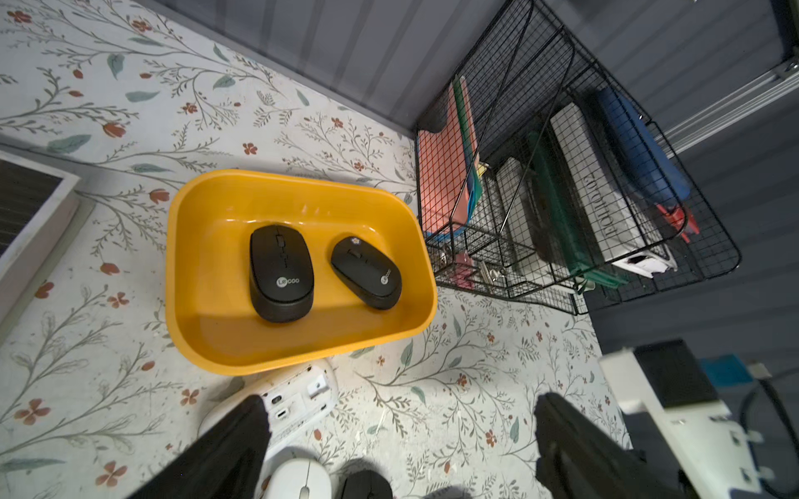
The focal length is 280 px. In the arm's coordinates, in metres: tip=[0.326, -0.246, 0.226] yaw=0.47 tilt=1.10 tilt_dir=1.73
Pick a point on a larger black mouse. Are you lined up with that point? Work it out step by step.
Larger black mouse: at (280, 272)
Spot straight below the gripper: (280, 421)
Offset right in the image ≈ -0.027 m
Offset up in the image ≈ 0.115 m
Image right, in the arm's axes = (cos(yaw), sin(yaw)) = (cos(0.47), sin(0.47)) = (0.892, 0.453)
Image up, in the arm's axes = (-sin(yaw), cos(yaw)) = (-0.453, 0.892)
Move = offset right × image right + offset up × image up = -0.027 × (0.892, 0.453) + 0.115 × (-0.453, 0.892) = (-0.076, 0.090) m
Goal = tip + move = (0.326, -0.246) + (-0.076, 0.090) = (0.250, -0.156) m
Length of the move = √((-0.076)² + 0.090²) = 0.118 m
Lined up (within 0.02 m)? 0.118 ≥ 0.02, so no
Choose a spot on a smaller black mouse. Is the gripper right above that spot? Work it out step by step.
Smaller black mouse: at (366, 272)
Spot straight below the gripper: (280, 421)
Offset right in the image ≈ 0.064 m
Offset up in the image ≈ 0.140 m
Image right, in the arm's axes = (cos(yaw), sin(yaw)) = (cos(0.47), sin(0.47)) = (0.892, 0.453)
Image up, in the arm's axes = (-sin(yaw), cos(yaw)) = (-0.453, 0.892)
Move = offset right × image right + offset up × image up = 0.064 × (0.892, 0.453) + 0.140 × (-0.453, 0.892) = (-0.006, 0.154) m
Goal = tip + move = (0.326, -0.246) + (-0.006, 0.154) = (0.320, -0.092) m
Length of the move = √((-0.006)² + 0.154²) = 0.154 m
Lined up (within 0.02 m)? 0.154 ≥ 0.02, so no
